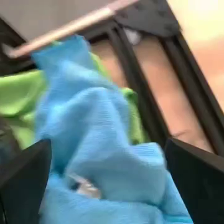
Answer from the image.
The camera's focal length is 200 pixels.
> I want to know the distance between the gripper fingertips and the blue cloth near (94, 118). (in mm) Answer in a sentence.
The blue cloth near (94, 118) sits 64 millimetres from the gripper's fingertips.
